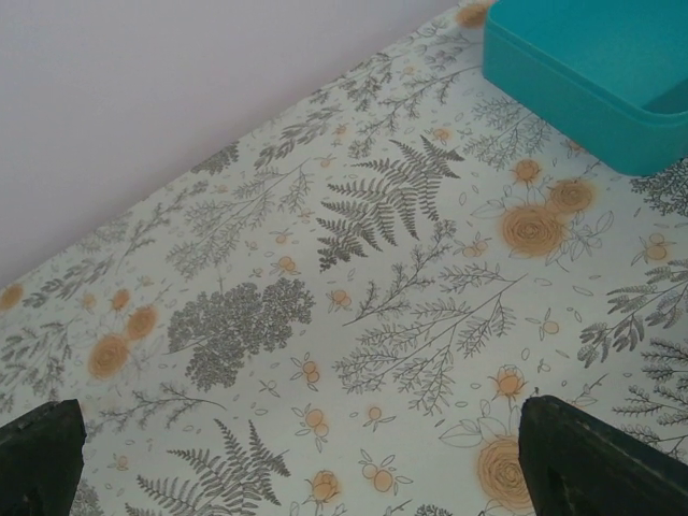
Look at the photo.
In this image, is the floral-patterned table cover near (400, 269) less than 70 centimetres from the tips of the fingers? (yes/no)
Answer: Yes.
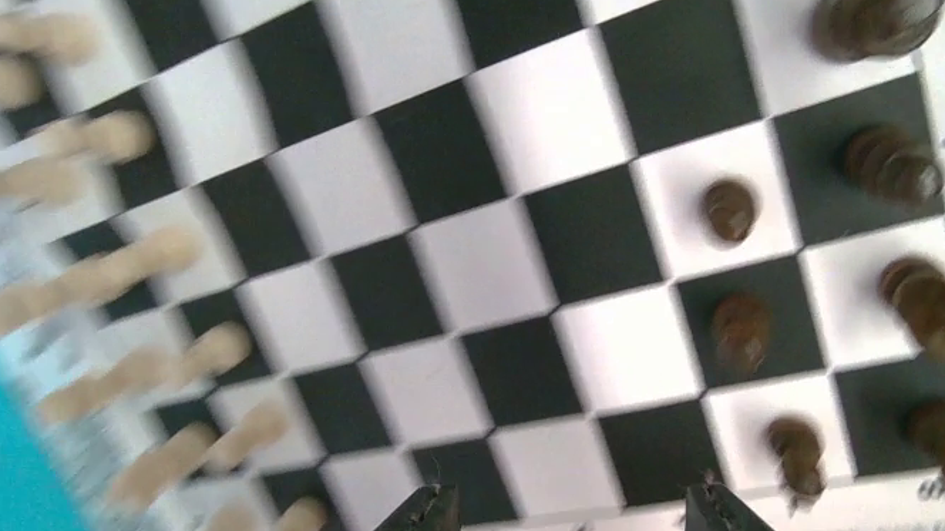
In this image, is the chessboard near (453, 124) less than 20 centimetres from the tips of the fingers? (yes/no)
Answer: Yes.
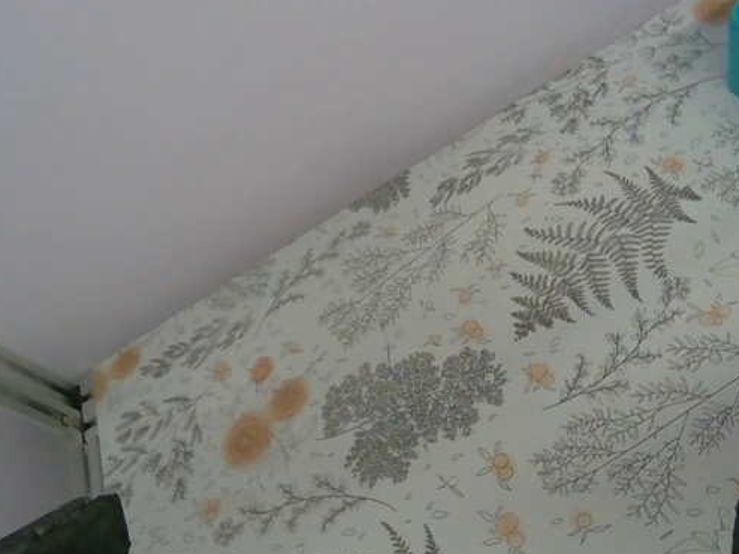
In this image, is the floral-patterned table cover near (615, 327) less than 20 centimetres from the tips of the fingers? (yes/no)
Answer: No.
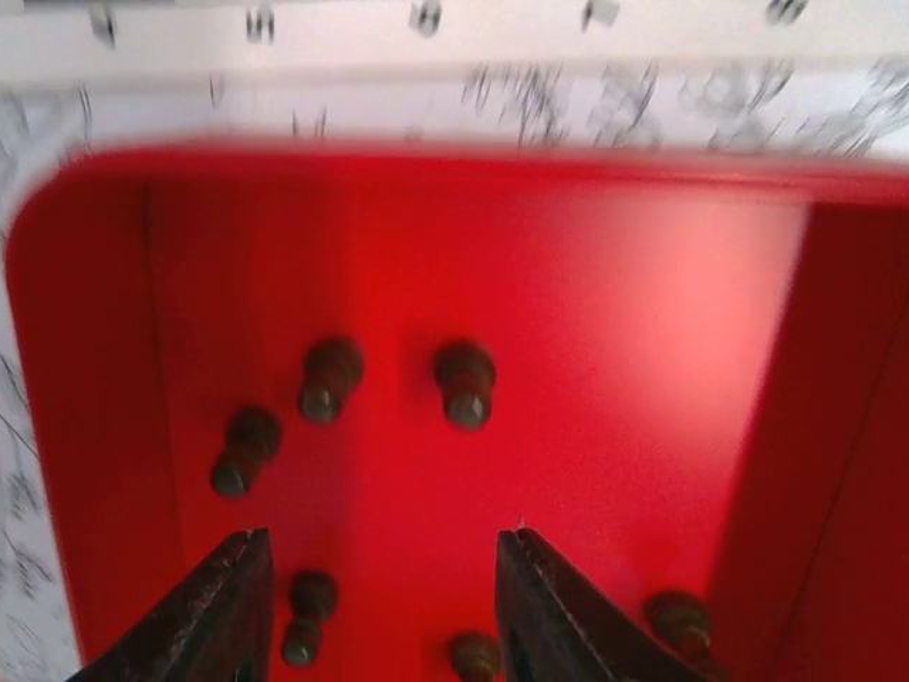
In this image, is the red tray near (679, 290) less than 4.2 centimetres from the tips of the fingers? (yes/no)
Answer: No.
